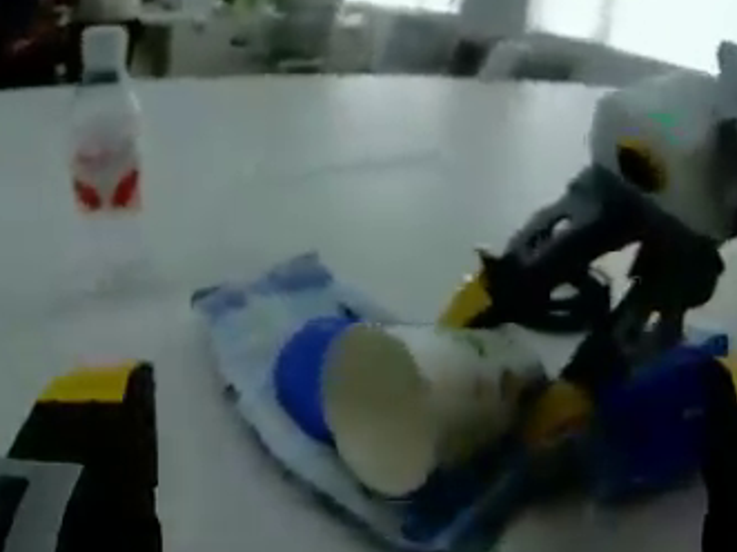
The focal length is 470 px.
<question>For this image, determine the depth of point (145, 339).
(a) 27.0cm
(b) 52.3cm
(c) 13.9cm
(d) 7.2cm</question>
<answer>(a) 27.0cm</answer>
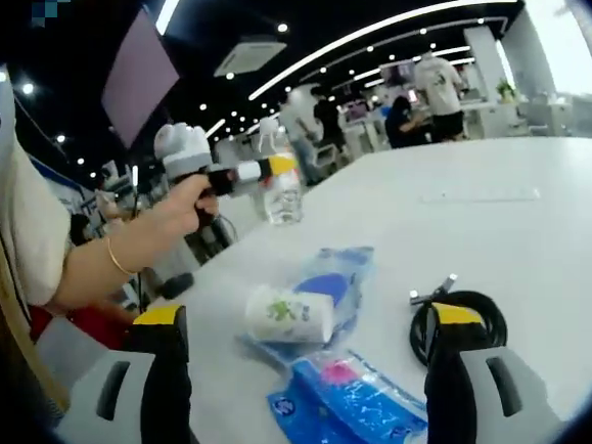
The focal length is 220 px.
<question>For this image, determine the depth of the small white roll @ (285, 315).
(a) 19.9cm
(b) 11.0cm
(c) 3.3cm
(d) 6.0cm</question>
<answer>(a) 19.9cm</answer>
